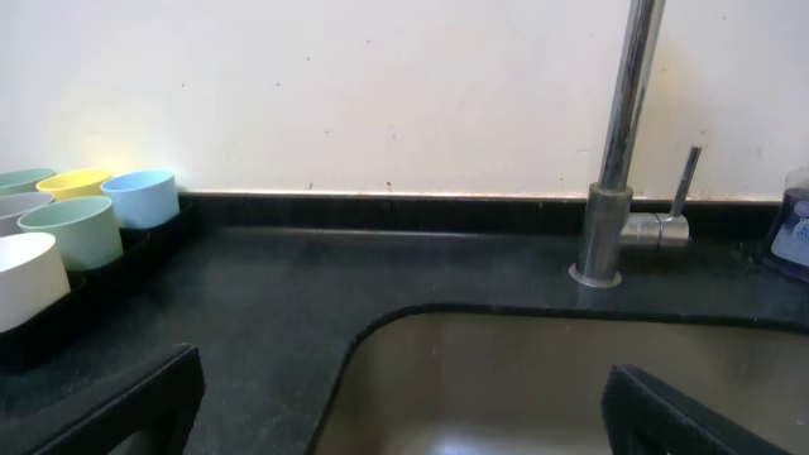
- Is the white cup near (34, 285) at a distance of less than 22 centimeters from the tips of the gripper fingers? (yes/no)
- No
- L/R offset to the faucet from the tips? Tell me briefly.
- Roughly 19.0 centimeters to the right for the faucet.
